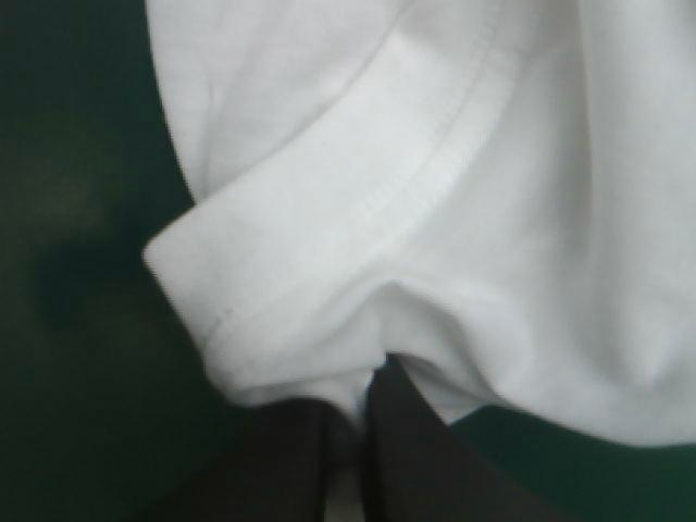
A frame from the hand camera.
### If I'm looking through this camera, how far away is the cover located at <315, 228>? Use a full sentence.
The camera is separated from the cover located at <315, 228> by 10.5 cm.

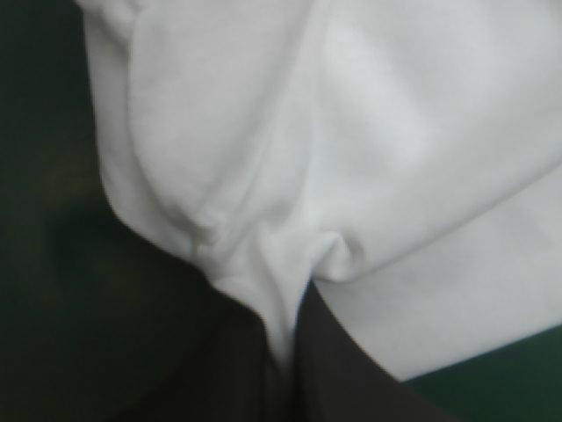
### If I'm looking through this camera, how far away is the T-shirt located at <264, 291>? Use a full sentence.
The camera is separated from the T-shirt located at <264, 291> by 10.1 cm.

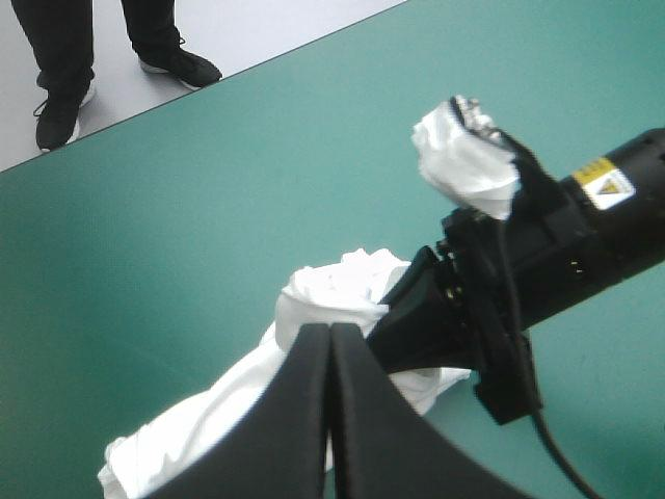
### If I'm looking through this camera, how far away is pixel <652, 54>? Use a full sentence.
The camera is separated from pixel <652, 54> by 60.6 cm.

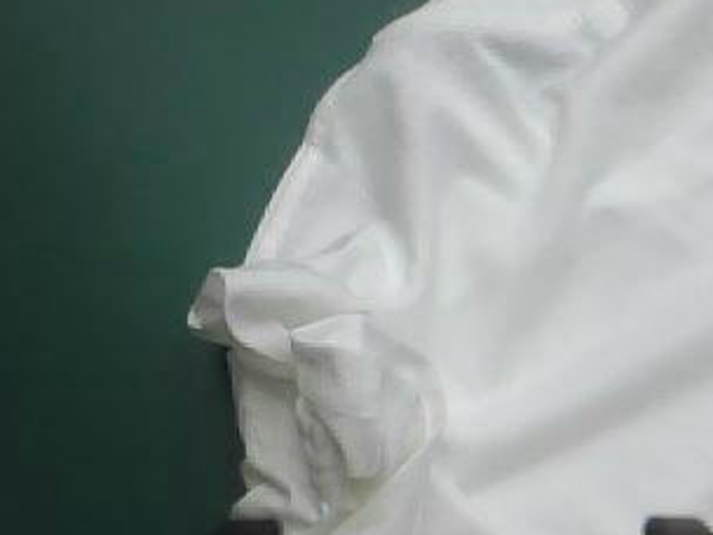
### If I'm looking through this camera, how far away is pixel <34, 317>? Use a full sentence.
The camera is separated from pixel <34, 317> by 43.6 cm.

